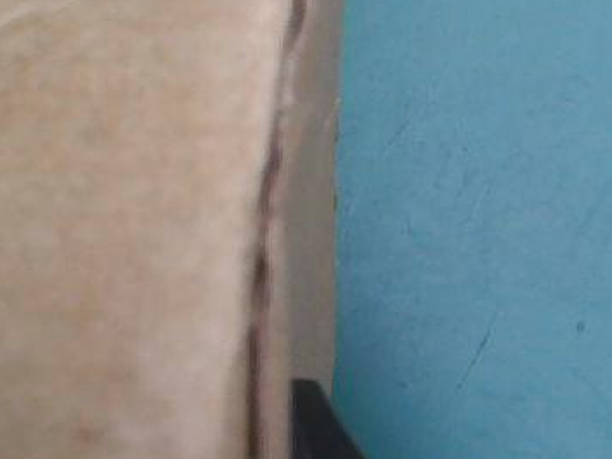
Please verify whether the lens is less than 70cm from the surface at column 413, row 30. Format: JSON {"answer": true}
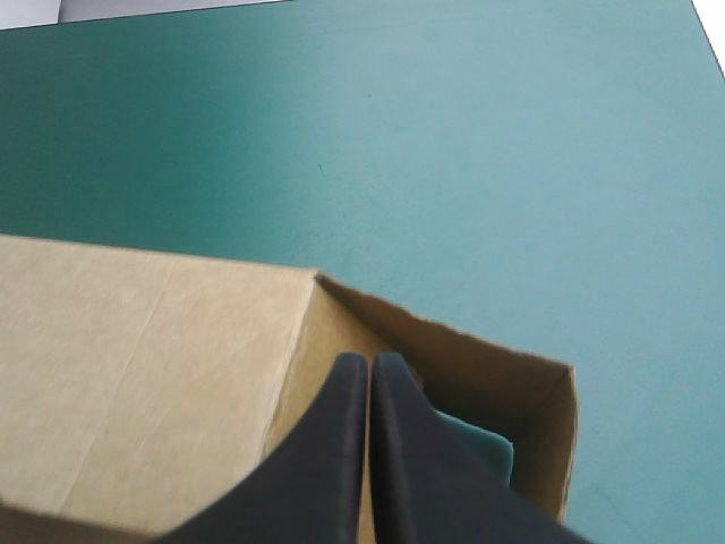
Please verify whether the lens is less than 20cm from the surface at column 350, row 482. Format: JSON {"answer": true}
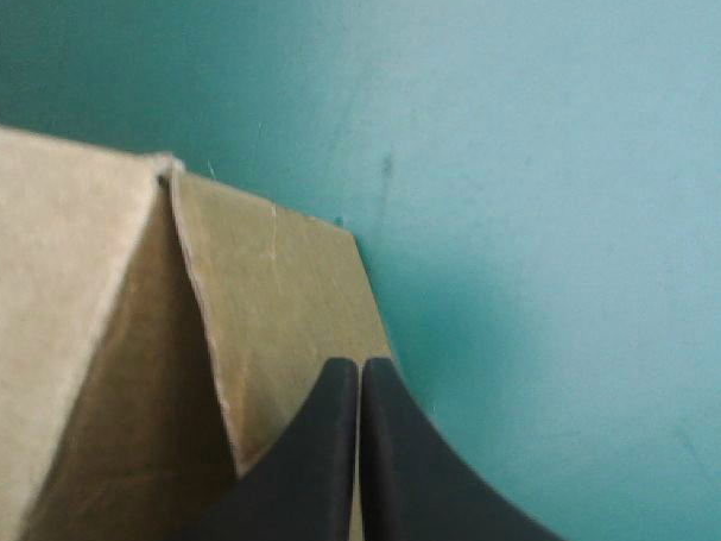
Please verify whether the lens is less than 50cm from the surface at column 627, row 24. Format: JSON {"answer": true}
